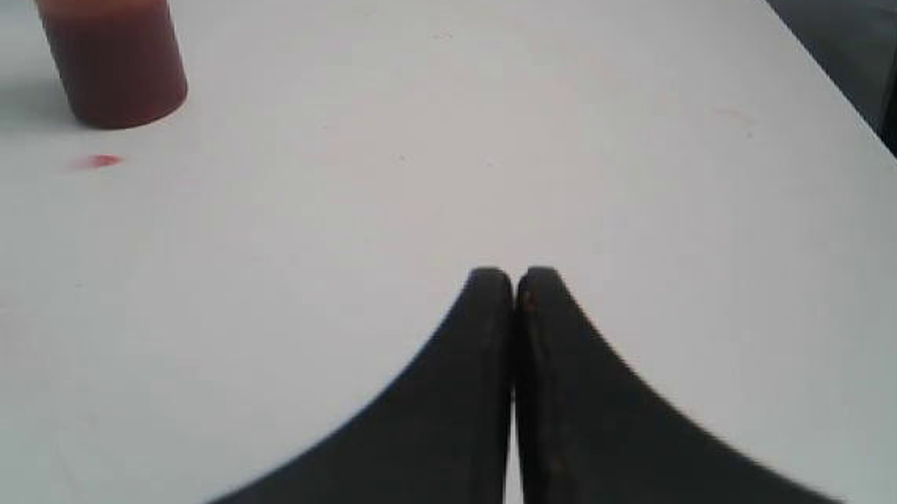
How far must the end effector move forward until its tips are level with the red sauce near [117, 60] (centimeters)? 31.8 centimeters
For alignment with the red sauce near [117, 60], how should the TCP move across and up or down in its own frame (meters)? Left by 0.208 meters; down by 0.032 meters
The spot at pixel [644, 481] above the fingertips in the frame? No
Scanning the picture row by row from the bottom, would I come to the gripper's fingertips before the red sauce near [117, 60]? Yes
